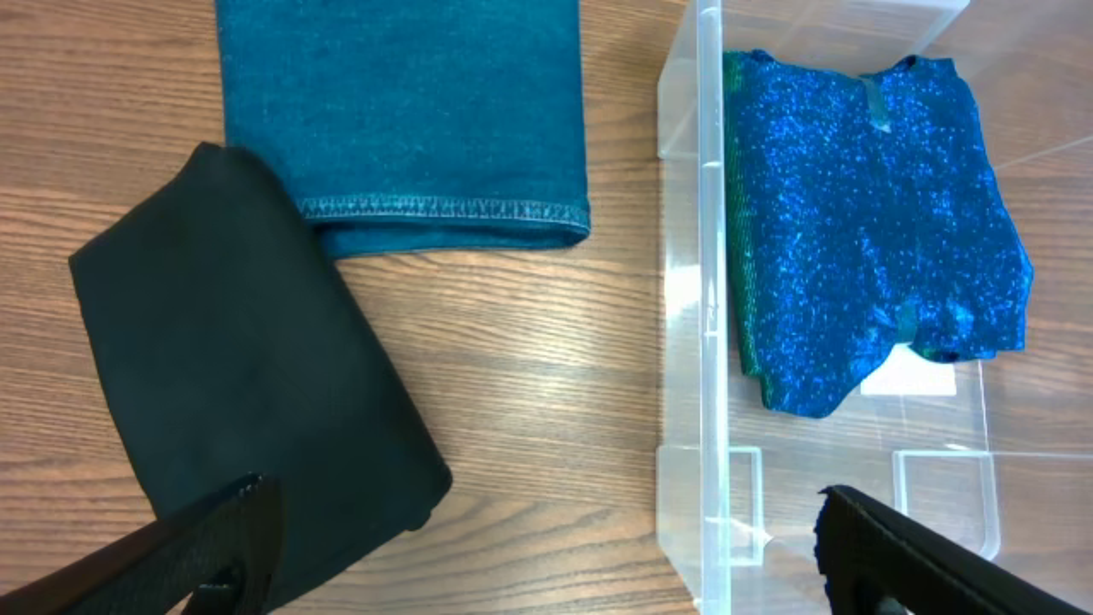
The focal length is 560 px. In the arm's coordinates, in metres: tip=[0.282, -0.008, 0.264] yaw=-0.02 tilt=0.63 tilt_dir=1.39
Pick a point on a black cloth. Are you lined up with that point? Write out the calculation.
Black cloth: pixel (251, 385)
Spot straight below the gripper: (498, 426)
Offset right in the picture ≈ -0.135 m
Offset up in the picture ≈ 0.023 m
Picture right, in the arm's axes = (cos(yaw), sin(yaw)) = (cos(-0.02), sin(-0.02)) = (1.000, -0.020)
Picture up, in the arm's axes = (-sin(yaw), cos(yaw)) = (0.020, 1.000)
Move = offset right × picture right + offset up × picture up = -0.135 × (1.000, -0.020) + 0.023 × (0.020, 1.000) = (-0.135, 0.026) m
New position = tip + move = (0.282, -0.008) + (-0.135, 0.026) = (0.147, 0.018) m
Distance to move = √((-0.135)² + 0.026²) = 0.137 m
Lined up (within 0.02 m)? 0.137 ≥ 0.02, so no
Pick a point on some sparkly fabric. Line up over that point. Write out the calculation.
Sparkly fabric: pixel (878, 258)
Spot straight below the gripper: (498, 426)
Offset right in the picture ≈ 0.242 m
Offset up in the picture ≈ 0.109 m
Picture right, in the arm's axes = (cos(yaw), sin(yaw)) = (cos(-0.02), sin(-0.02)) = (1.000, -0.020)
Picture up, in the arm's axes = (-sin(yaw), cos(yaw)) = (0.020, 1.000)
Move = offset right × picture right + offset up × picture up = 0.242 × (1.000, -0.020) + 0.109 × (0.020, 1.000) = (0.244, 0.104) m
New position = tip + move = (0.282, -0.008) + (0.244, 0.104) = (0.526, 0.096) m
Distance to move = √(0.244² + 0.104²) = 0.265 m
Lined up before the move (within 0.02 m)? 0.265 ≥ 0.02, so no
